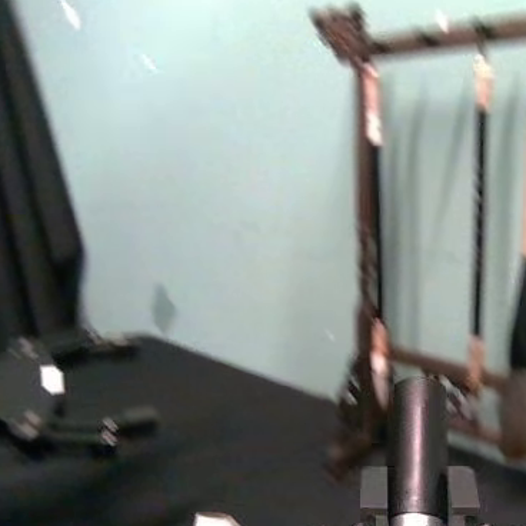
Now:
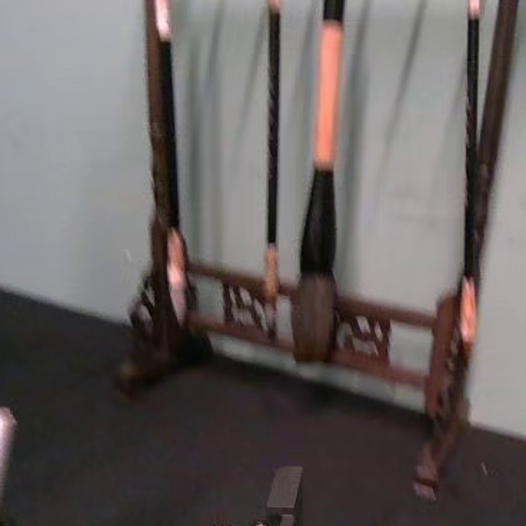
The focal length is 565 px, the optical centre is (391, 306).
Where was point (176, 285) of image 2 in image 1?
[380, 372]
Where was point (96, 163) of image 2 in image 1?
[303, 251]
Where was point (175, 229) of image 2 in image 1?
[379, 319]
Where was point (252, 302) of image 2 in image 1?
[452, 389]
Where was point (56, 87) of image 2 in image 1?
[272, 187]
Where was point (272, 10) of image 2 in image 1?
[479, 111]
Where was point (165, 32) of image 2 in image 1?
[375, 139]
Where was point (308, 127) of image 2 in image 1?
[507, 213]
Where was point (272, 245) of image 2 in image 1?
[477, 336]
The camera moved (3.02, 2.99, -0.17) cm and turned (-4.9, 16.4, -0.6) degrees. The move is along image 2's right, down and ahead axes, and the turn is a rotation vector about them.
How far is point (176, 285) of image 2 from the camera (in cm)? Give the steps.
In image 1: (380, 372)
Lens distortion: small
With the camera's turn undone = (380, 372) rotated by (4.9, -16.4, 0.6) degrees = (213, 324)
Parallax in y = 324 - 285 = 39 px
Pixels from centre = 324 - 306 = 18 px
Depth = (focal length * move down - pixels from centre * move ahead) / parallax = (565 * 2.99 - 18 * (-0.17)) / 39 = (1689.35 - (-3.06)) / 39 = 1692.41 / 39 = 43.4 cm
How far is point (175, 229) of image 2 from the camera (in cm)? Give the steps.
In image 1: (379, 319)
Lens distortion: small
With the camera's turn undone = (379, 319) rotated by (4.9, -16.4, 0.6) degrees = (211, 269)
Parallax in y = 269 - 229 = 40 px
Pixels from centre = 269 - 306 = -37 px
Depth = (focal length * move down - pixels from centre * move ahead) / parallax = (565 * 2.99 - (-37) * (-0.17)) / 40 = (1689.35 - 6.29) / 40 = 1683.06 / 40 = 42.1 cm
